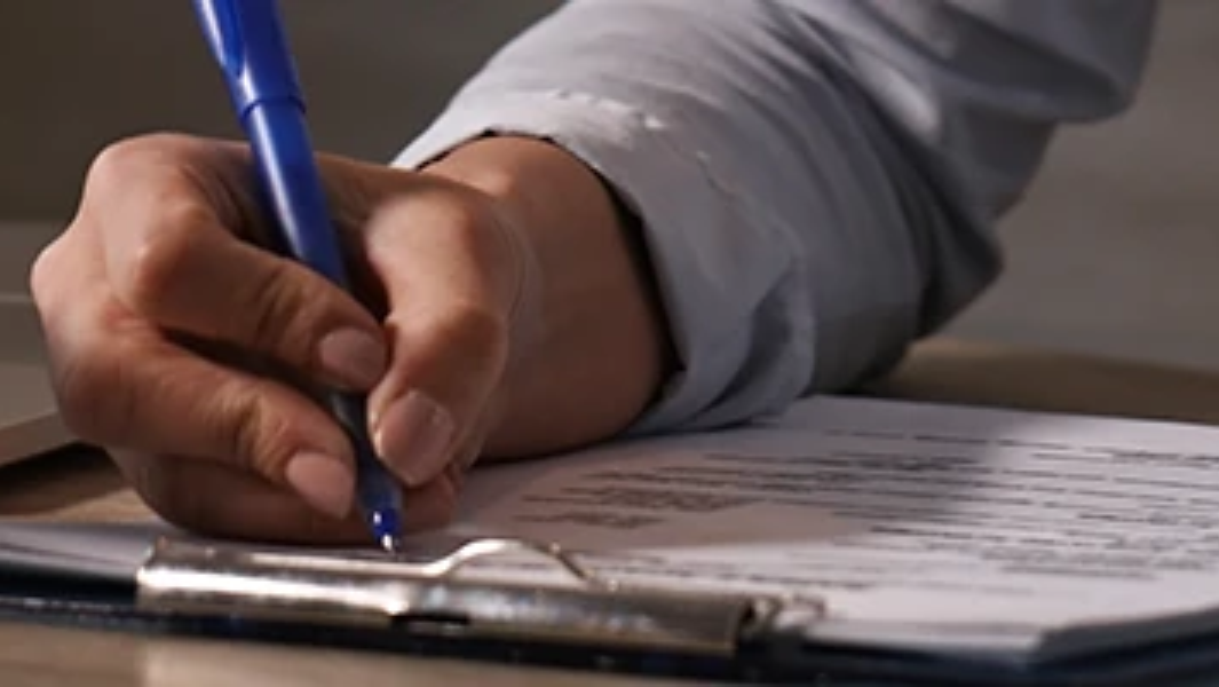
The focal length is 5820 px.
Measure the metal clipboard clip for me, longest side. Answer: 11.6 cm
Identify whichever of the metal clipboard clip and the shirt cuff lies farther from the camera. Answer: the shirt cuff
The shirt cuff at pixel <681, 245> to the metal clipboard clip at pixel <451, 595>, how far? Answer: 30.7 cm
